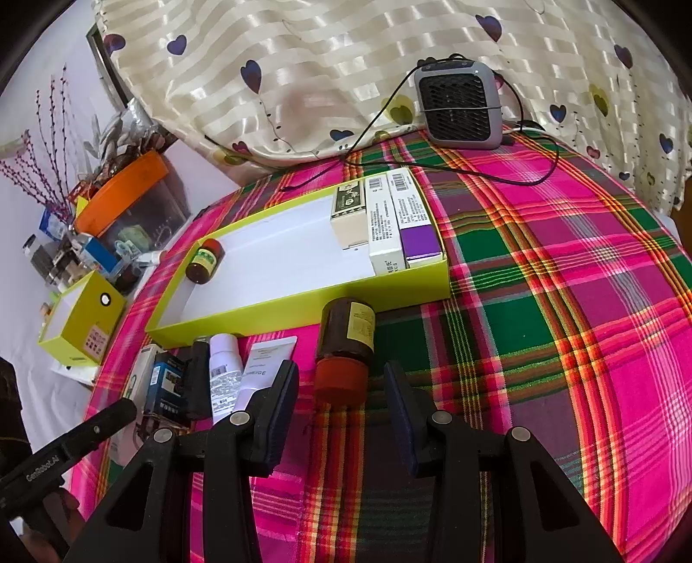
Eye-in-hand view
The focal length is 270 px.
For my lab report, what is the width of the red lid in centimetres?
=> 2.6 centimetres
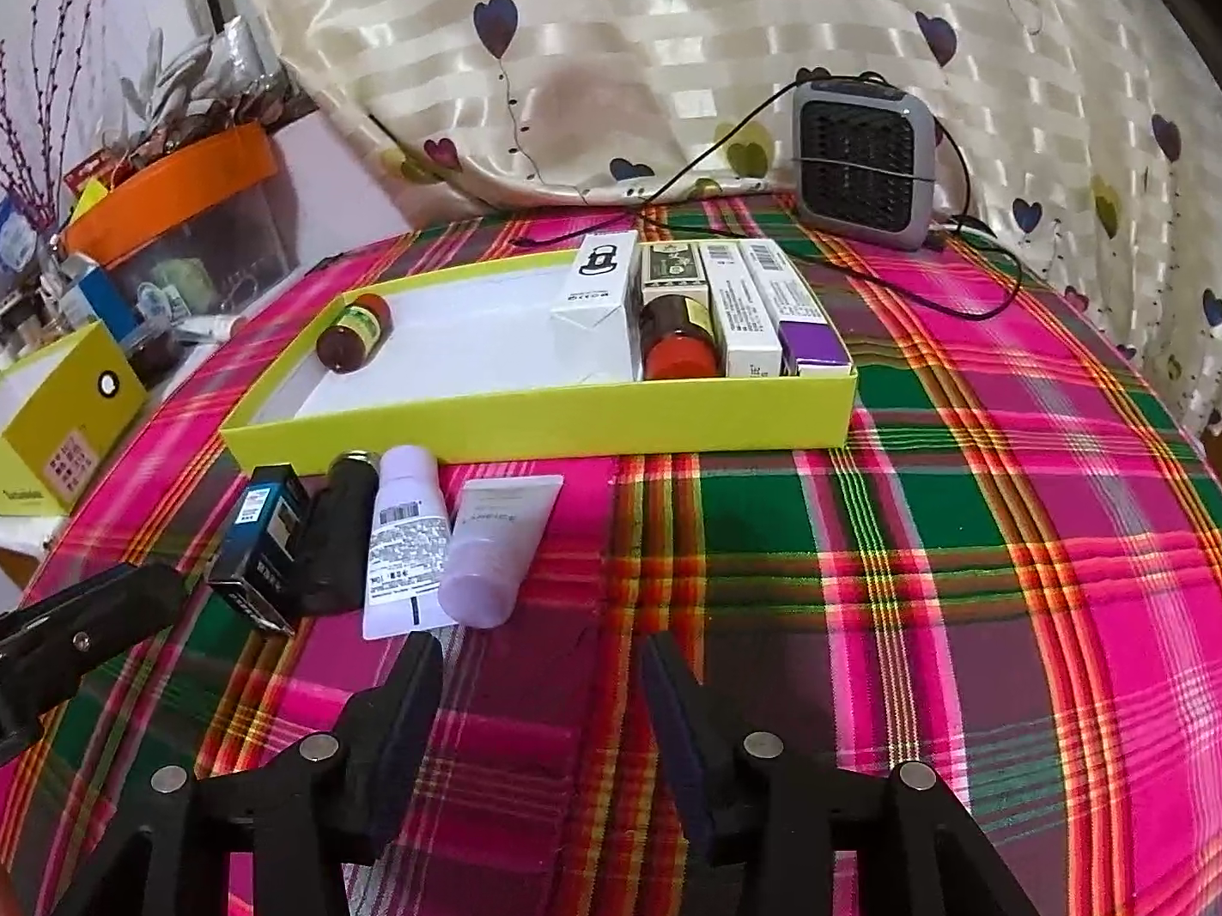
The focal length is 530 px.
For my lab report, what is the width of the lilac tube in centimetres?
=> 2.7 centimetres
